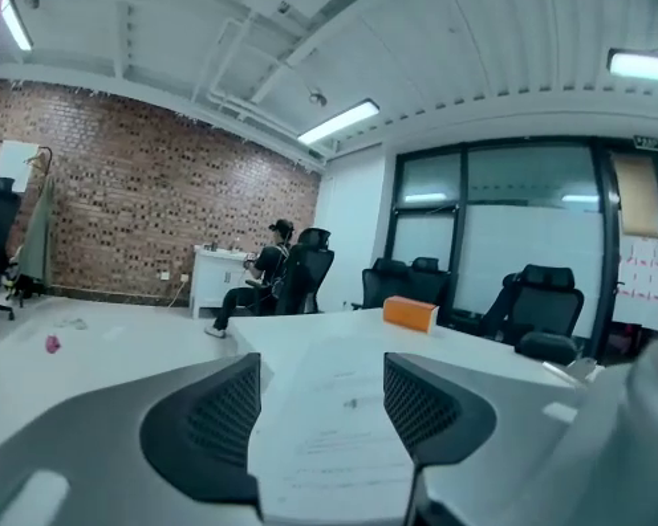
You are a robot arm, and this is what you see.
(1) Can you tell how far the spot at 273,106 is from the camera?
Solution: I'd say 7 feet.
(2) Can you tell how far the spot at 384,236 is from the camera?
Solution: I'd say 9 feet.
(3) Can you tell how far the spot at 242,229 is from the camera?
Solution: I'd say 9 feet.
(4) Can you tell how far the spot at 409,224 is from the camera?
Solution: I'd say 8 feet.
